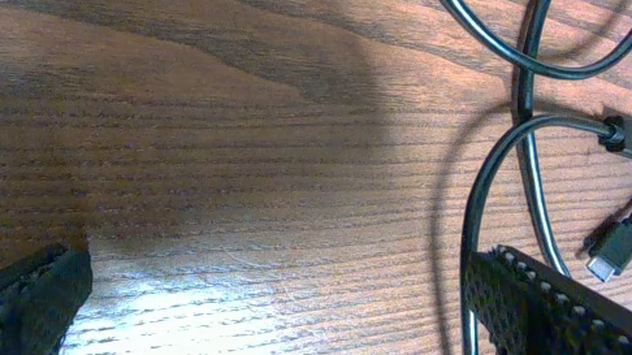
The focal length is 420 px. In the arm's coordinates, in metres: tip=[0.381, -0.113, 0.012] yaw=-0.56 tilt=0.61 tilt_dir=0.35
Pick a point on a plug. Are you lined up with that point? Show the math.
Plug: at (611, 251)
Going straight down, the gripper lands at: (246, 246)
Gap right in the image ≈ 0.153 m
Gap up in the image ≈ -0.016 m
Image right, in the arm's axes = (cos(yaw), sin(yaw)) = (cos(-0.56), sin(-0.56)) = (0.847, -0.531)
Image up, in the arm's axes = (-sin(yaw), cos(yaw)) = (0.531, 0.847)
Move = gap right × image right + gap up × image up = 0.153 × (0.847, -0.531) + (-0.016) × (0.531, 0.847) = (0.121, -0.095) m
Goal = tip + move = (0.381, -0.113) + (0.121, -0.095) = (0.502, -0.208) m
Length of the move = √(0.121² + (-0.095)²) = 0.154 m
Lined up (within 0.02 m)? 0.154 ≥ 0.02, so no
